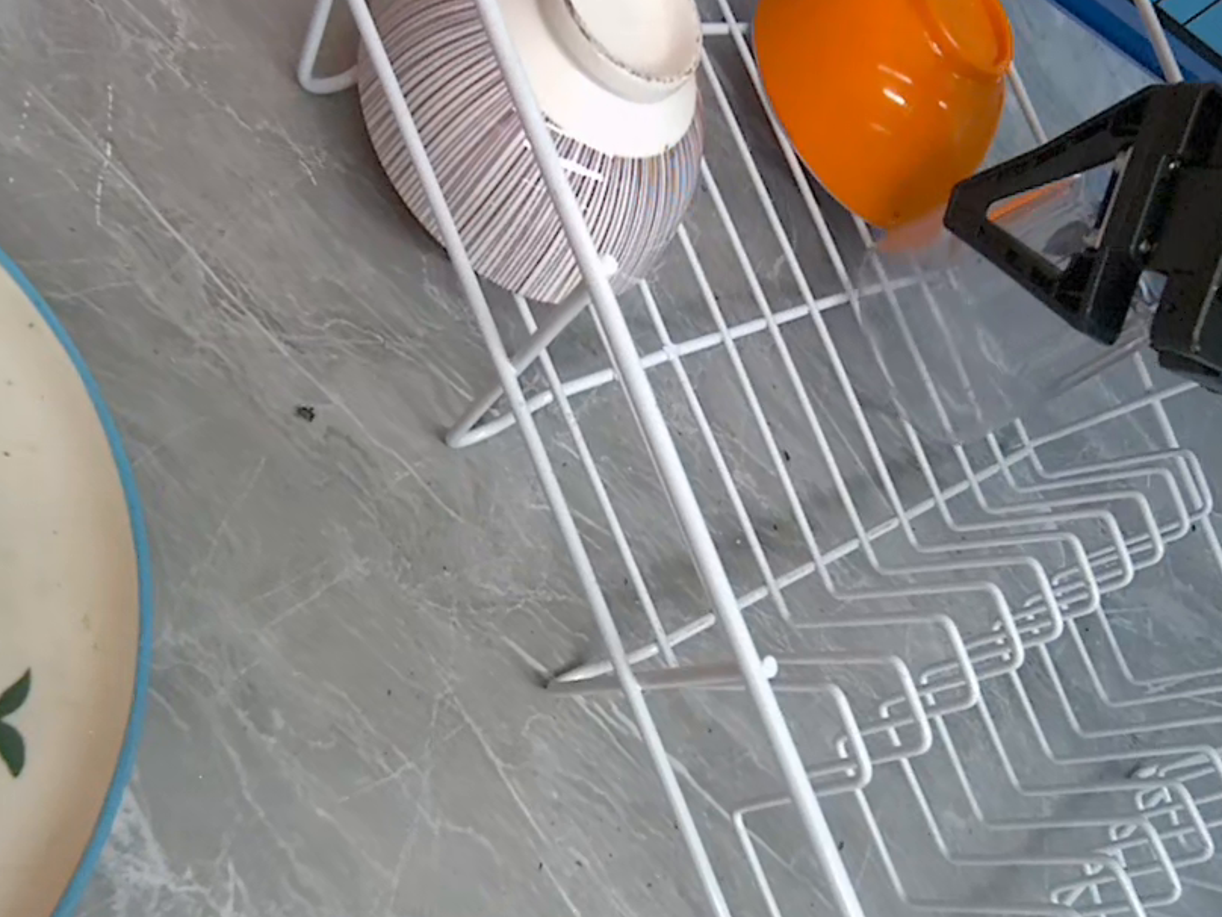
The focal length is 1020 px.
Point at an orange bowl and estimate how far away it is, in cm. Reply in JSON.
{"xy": [879, 29], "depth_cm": 37.7}
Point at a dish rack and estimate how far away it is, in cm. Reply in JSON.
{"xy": [989, 748], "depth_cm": 40.9}
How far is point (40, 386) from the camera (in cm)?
21.2
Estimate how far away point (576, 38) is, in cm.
26.5
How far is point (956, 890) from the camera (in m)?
0.377
